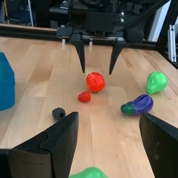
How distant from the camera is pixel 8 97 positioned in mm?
286

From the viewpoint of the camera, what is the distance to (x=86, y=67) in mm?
479

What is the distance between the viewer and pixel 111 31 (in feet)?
1.039

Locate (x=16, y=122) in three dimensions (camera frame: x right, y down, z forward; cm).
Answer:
(-12.5, 5.7, 27.7)

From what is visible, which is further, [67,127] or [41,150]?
[67,127]

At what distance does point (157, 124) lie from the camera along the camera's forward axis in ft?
0.267

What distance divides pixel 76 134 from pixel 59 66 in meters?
0.387

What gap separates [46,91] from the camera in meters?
0.359

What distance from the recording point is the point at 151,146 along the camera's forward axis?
83 millimetres

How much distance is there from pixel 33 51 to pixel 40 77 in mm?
171

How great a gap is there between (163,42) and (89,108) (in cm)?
51.2

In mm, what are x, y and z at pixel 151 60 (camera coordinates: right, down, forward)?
(234, -108, 591)

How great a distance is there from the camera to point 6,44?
0.555 metres

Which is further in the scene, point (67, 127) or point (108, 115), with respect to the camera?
point (108, 115)

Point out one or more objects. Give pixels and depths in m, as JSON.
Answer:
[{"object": "small raspberry", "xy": [84, 96], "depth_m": 0.334}]

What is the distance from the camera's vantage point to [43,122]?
0.285m

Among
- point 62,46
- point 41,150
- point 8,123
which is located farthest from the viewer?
point 62,46

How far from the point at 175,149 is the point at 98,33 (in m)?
0.317
